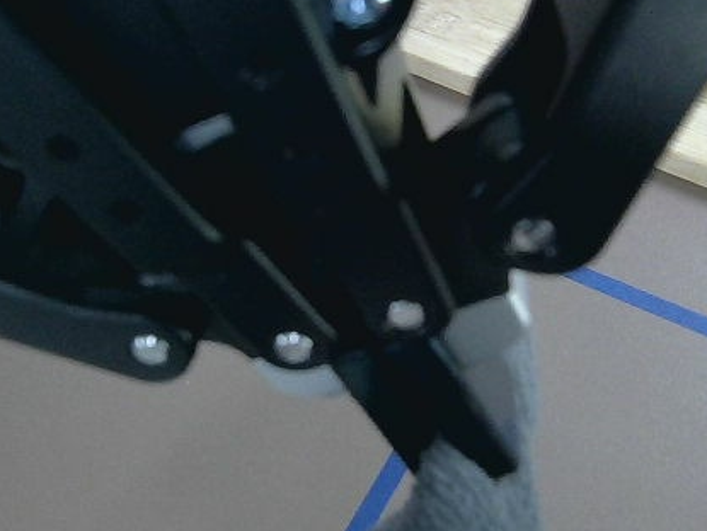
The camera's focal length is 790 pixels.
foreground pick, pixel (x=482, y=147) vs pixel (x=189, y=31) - Pixel (x=189, y=31).
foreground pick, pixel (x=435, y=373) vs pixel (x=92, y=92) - Pixel (x=92, y=92).
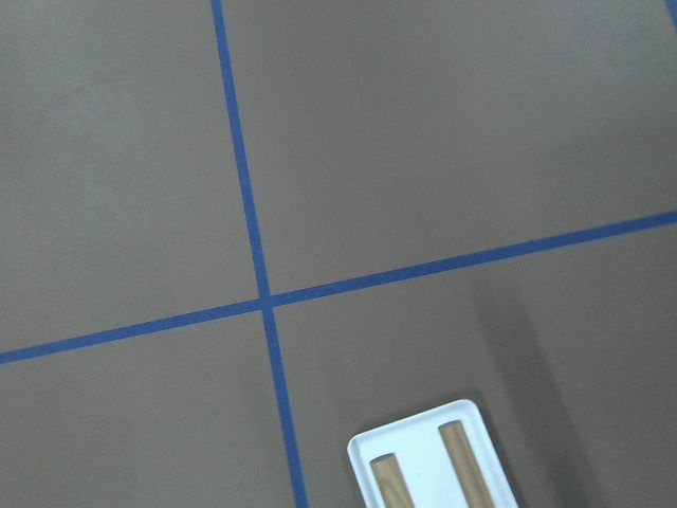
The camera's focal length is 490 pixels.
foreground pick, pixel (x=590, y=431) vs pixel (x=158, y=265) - Pixel (x=590, y=431).
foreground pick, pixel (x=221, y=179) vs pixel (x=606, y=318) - Pixel (x=606, y=318).
